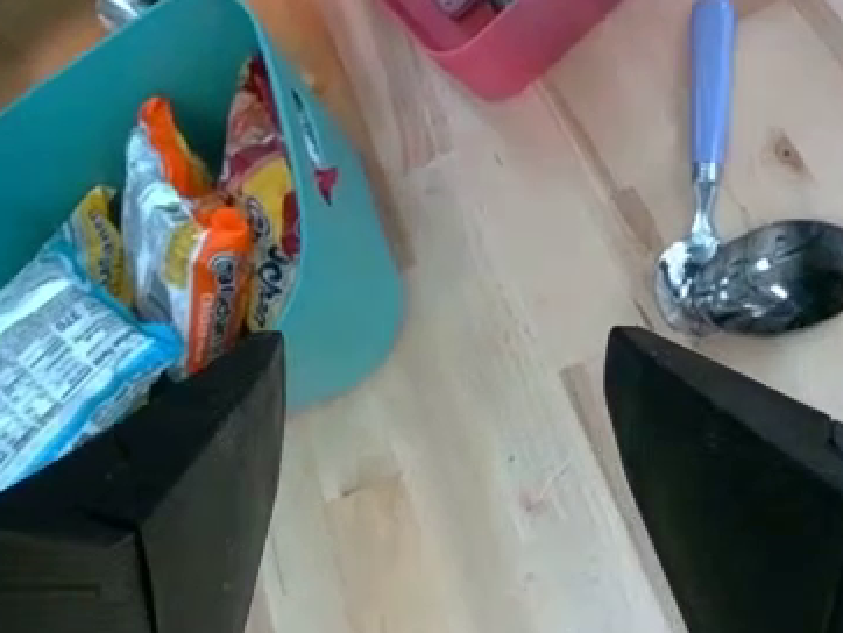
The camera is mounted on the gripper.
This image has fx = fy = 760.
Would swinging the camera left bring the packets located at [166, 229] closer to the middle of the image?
Yes
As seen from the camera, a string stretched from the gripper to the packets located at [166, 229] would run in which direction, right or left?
Left
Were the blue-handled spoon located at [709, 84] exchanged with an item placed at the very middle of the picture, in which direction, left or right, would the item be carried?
Right
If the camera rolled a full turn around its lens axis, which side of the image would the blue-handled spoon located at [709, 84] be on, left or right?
Right
